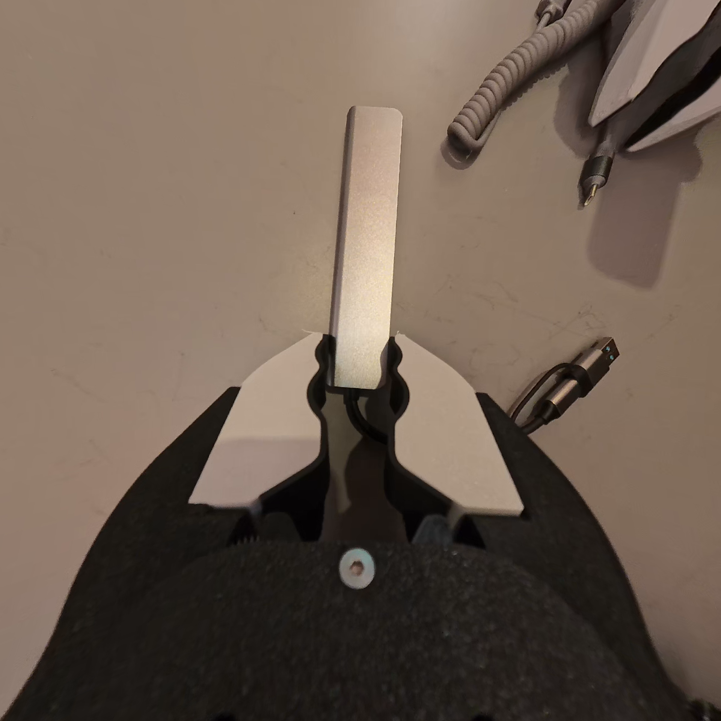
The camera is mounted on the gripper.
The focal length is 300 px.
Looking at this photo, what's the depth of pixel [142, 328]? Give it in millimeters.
That's 136 mm.
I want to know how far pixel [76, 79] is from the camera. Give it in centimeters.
That's 14.1 cm.
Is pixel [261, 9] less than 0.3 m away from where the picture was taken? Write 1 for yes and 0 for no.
1
